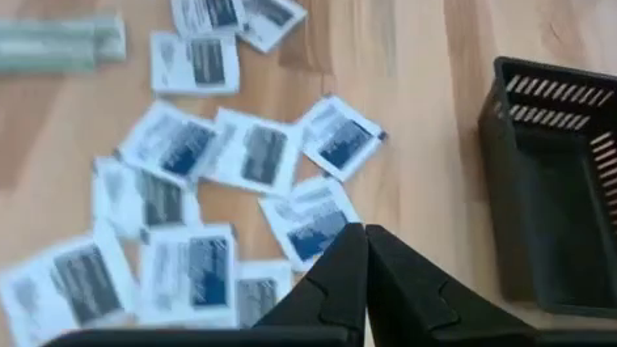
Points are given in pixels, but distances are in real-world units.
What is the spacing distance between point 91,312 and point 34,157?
9.6 cm

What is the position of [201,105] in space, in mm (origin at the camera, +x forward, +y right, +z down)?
(275, -69, -44)

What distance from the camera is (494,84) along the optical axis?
260mm

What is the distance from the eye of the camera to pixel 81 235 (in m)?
0.228

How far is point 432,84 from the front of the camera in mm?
314

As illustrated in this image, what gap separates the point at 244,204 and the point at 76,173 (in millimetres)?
95

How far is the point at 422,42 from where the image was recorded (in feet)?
1.091

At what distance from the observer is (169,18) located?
30.2cm

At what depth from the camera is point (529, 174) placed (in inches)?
11.36

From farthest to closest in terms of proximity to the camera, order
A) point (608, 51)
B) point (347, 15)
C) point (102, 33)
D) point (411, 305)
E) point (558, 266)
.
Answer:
1. point (608, 51)
2. point (347, 15)
3. point (102, 33)
4. point (558, 266)
5. point (411, 305)

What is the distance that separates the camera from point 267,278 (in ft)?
0.762

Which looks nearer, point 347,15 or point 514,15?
point 347,15

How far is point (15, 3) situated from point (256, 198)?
0.213 metres

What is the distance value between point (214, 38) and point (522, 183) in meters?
0.218

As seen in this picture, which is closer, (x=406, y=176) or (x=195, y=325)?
(x=195, y=325)

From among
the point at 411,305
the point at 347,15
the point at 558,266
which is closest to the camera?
the point at 411,305

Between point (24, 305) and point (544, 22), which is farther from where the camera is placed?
point (544, 22)

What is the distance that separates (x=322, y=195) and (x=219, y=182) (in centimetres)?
6.2

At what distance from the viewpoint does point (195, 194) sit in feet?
0.811

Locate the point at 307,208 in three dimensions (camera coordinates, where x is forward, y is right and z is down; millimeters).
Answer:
(255, -1, 21)

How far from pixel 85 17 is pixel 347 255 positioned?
0.945 ft

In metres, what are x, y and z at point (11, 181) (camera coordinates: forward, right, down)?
(0.236, -0.162, 0.004)

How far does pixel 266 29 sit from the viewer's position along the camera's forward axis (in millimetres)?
310
